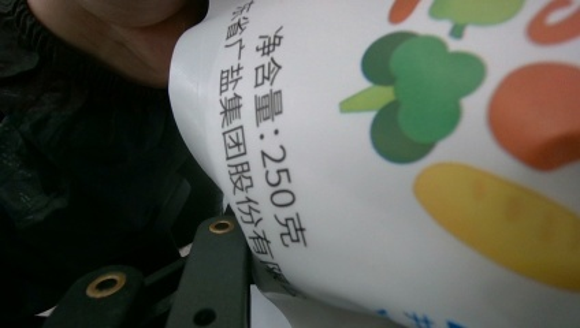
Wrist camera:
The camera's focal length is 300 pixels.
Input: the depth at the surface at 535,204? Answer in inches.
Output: 1.8 in.
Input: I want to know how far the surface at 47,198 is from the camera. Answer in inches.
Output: 7.1 in.
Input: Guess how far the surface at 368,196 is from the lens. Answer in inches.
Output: 2.3 in.
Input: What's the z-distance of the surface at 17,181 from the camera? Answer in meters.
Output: 0.175 m.
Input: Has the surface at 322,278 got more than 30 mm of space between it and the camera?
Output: Yes.
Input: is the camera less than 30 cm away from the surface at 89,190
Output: Yes.
